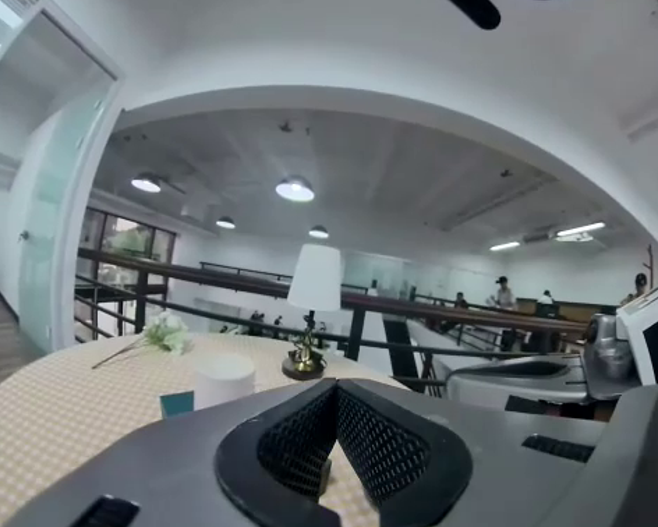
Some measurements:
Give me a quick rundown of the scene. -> A round table with a checkered cloth has a white-shaded lamp, a white flower, a white cylindrical item and a small teal item on it. Behind it, a dark railing overlooks a large white room with ceiling lights and a few people in the distance. Grey machinery is visible on the right.
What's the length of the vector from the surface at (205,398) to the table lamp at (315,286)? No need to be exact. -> Straight line: 0.4 m.
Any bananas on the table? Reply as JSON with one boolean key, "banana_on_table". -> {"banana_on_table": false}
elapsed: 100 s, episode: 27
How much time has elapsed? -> 100 s
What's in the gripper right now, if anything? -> Nothing, it's empty.
